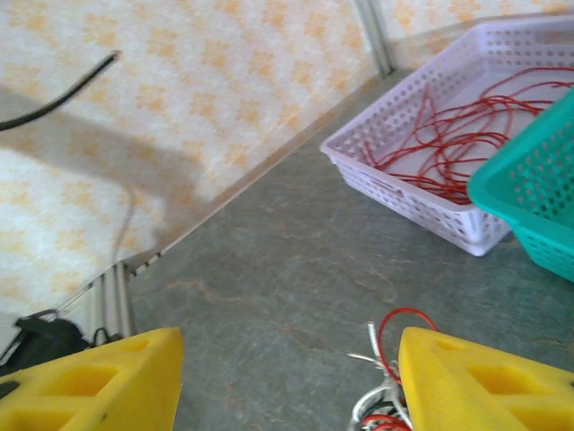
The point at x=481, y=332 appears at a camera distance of 307 mm.
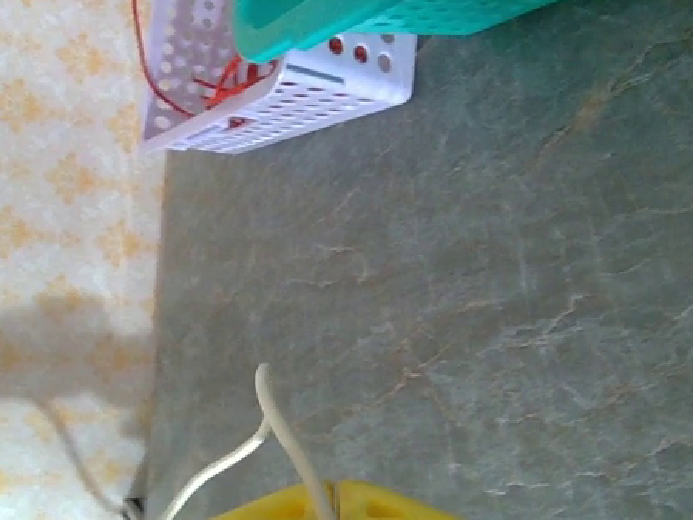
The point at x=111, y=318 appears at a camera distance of 736 mm.
